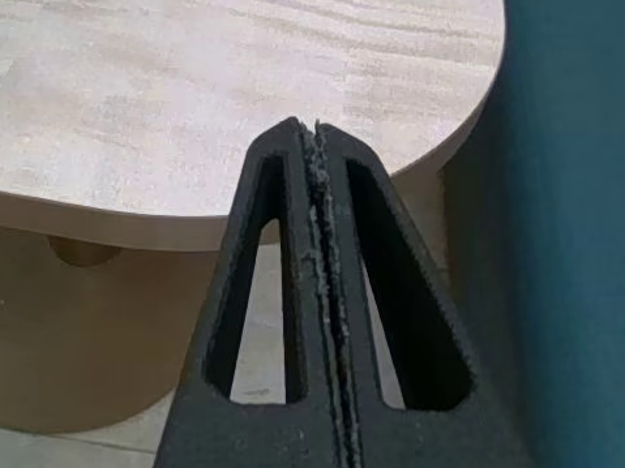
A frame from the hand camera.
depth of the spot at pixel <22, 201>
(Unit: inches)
about 10.3 inches
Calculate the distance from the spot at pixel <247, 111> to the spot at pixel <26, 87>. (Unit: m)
about 0.079 metres
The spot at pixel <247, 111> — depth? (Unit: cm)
about 28.6 centimetres
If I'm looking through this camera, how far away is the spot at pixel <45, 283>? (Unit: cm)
about 98.1 centimetres
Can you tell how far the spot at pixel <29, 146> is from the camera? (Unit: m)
about 0.270 metres
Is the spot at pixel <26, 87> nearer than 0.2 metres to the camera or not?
no
